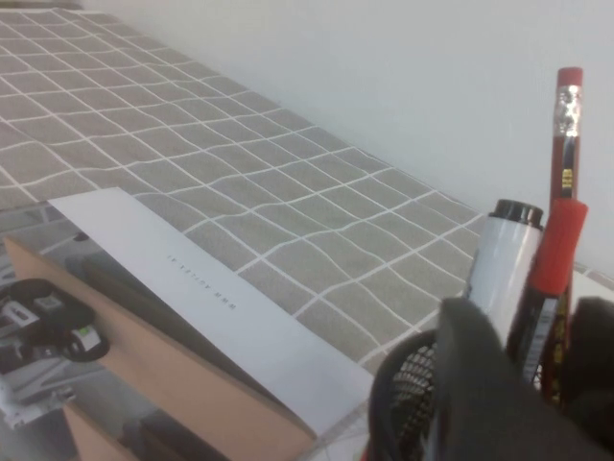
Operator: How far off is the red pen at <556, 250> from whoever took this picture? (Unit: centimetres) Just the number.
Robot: 15.4
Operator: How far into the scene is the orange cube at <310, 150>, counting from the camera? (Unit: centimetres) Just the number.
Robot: Not visible
